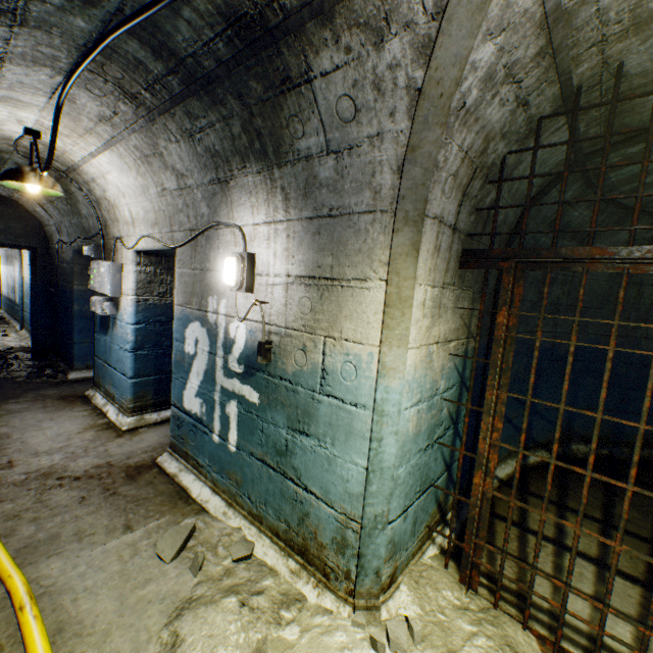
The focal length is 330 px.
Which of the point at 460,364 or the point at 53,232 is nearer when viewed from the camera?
the point at 460,364

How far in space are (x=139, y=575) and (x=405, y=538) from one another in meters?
1.67

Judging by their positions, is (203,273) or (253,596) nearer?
(253,596)

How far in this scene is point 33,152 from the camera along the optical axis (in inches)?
116

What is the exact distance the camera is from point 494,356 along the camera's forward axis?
1.91m

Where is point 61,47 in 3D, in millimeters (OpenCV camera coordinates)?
(-1467, -1546, 1809)

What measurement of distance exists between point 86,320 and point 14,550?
4.30 m

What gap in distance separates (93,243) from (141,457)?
315cm

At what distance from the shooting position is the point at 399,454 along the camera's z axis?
1771 mm

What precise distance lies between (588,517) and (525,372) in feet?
4.69

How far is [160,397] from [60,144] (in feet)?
9.55

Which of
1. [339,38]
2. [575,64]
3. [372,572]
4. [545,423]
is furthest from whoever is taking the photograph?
[545,423]

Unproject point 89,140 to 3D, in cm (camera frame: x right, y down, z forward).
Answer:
(-212, -167, 292)

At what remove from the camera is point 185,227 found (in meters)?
2.86

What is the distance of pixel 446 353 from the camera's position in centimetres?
208

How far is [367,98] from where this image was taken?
144 centimetres

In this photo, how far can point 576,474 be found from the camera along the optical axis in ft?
12.3

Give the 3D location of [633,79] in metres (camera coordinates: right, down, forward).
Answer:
(1.56, -1.26, 1.66)

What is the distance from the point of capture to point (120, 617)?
178 centimetres

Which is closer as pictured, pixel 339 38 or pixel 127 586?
pixel 339 38

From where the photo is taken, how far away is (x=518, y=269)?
1829mm

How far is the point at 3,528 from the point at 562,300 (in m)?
5.59

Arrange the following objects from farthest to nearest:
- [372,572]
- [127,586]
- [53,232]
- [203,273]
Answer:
1. [53,232]
2. [203,273]
3. [127,586]
4. [372,572]
